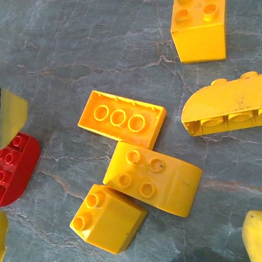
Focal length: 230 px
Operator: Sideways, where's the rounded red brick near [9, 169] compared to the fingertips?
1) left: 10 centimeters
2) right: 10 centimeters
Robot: 1
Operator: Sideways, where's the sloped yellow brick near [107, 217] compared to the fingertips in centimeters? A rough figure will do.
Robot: left: 1 centimeter
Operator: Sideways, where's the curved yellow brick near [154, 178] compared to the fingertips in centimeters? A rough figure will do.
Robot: right: 2 centimeters
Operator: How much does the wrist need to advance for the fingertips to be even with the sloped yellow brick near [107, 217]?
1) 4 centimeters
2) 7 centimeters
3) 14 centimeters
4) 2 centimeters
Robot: 1
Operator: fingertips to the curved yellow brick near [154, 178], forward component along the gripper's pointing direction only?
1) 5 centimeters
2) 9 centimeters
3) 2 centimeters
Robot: 1
